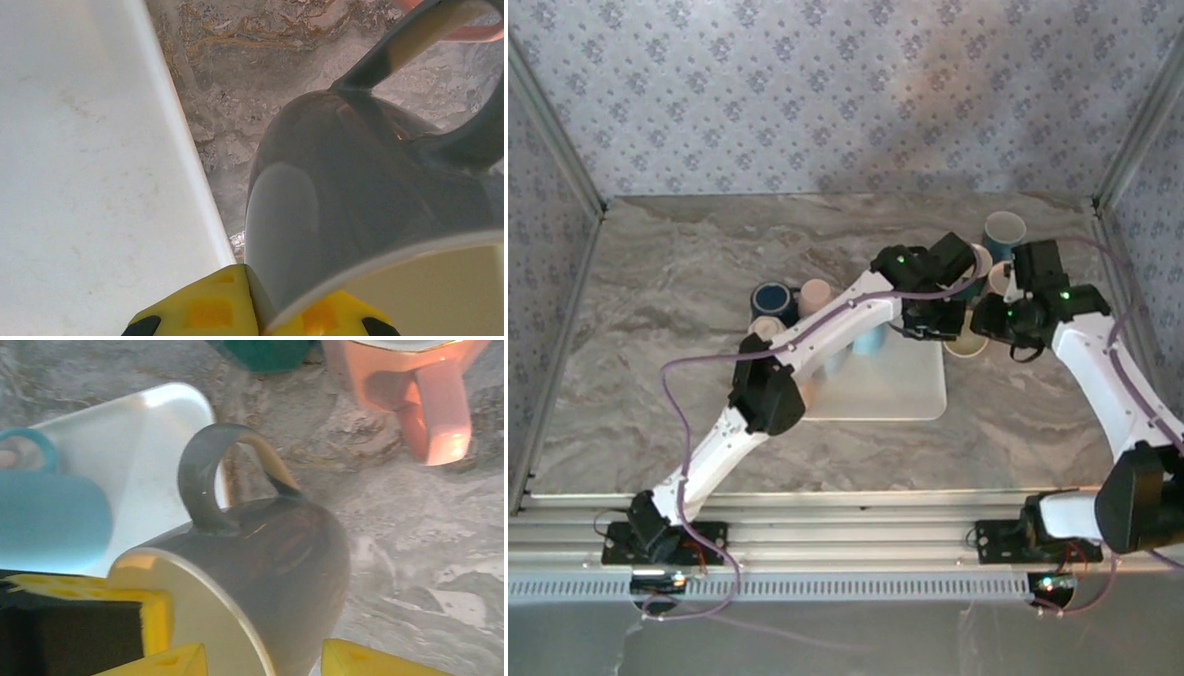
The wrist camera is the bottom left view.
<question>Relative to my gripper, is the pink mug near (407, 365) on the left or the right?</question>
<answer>right</answer>
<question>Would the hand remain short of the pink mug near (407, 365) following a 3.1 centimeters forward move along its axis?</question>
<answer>yes</answer>
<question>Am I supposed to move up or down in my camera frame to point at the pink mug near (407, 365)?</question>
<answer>up</answer>
